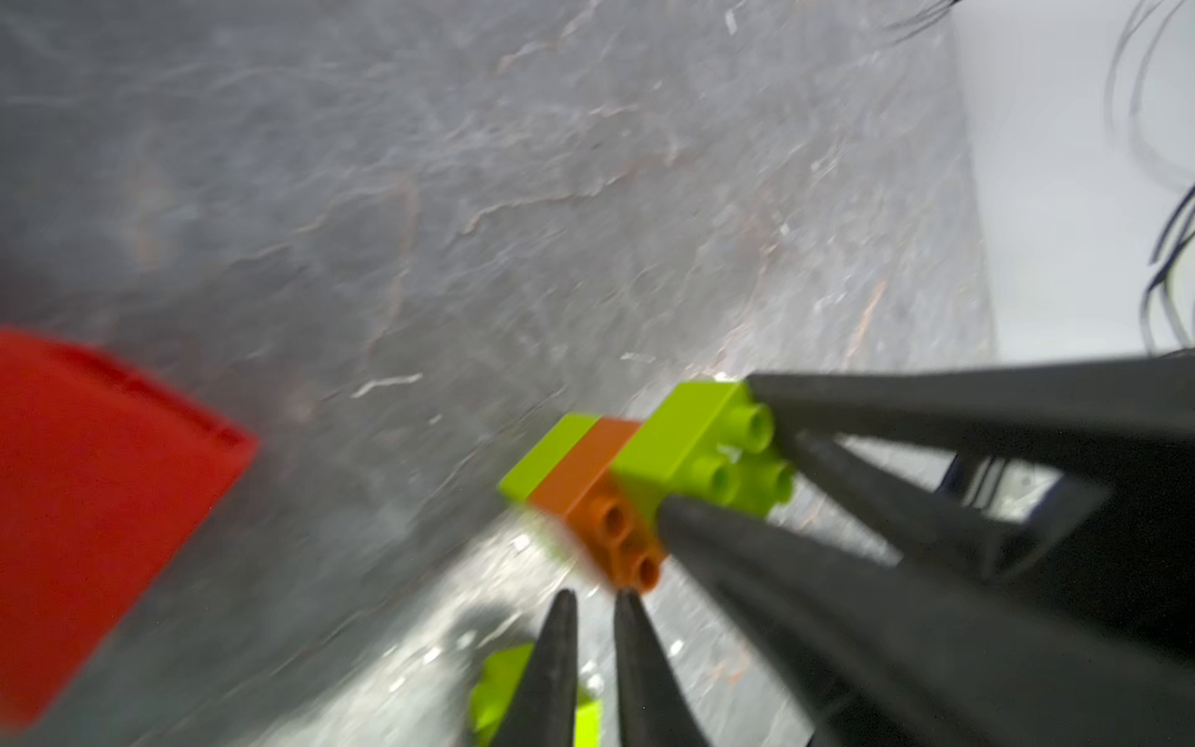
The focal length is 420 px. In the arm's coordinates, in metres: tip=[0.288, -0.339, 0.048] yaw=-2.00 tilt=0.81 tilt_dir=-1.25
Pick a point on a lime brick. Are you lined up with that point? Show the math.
Lime brick: at (699, 452)
Spot straight below the gripper: (515, 560)
Error right in the picture ≈ 0.014 m
Error up in the picture ≈ 0.035 m
Picture right, in the arm's axes = (cos(yaw), sin(yaw)) = (cos(-2.00), sin(-2.00)) = (-0.416, -0.909)
Picture up, in the arm's axes = (-sin(yaw), cos(yaw)) = (0.909, -0.416)
Move = error right × picture right + error up × picture up = 0.014 × (-0.416, -0.909) + 0.035 × (0.909, -0.416) = (0.026, -0.027) m
New position = tip + move = (0.288, -0.339) + (0.026, -0.027) = (0.314, -0.366) m
Distance to move = √(0.026² + (-0.027)²) = 0.037 m
Lined up (within 0.02 m)? 0.037 ≥ 0.02, so no
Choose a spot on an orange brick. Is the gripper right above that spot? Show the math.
Orange brick: at (579, 493)
Spot straight below the gripper: (515, 560)
Error right in the picture ≈ -0.001 m
Error up in the picture ≈ 0.025 m
Picture right, in the arm's axes = (cos(yaw), sin(yaw)) = (cos(-2.00), sin(-2.00)) = (-0.416, -0.909)
Picture up, in the arm's axes = (-sin(yaw), cos(yaw)) = (0.909, -0.416)
Move = error right × picture right + error up × picture up = -0.001 × (-0.416, -0.909) + 0.025 × (0.909, -0.416) = (0.023, -0.009) m
New position = tip + move = (0.288, -0.339) + (0.023, -0.009) = (0.311, -0.348) m
Distance to move = √(0.023² + (-0.009)²) = 0.025 m
Lined up (within 0.02 m)? 0.025 ≥ 0.02, so no
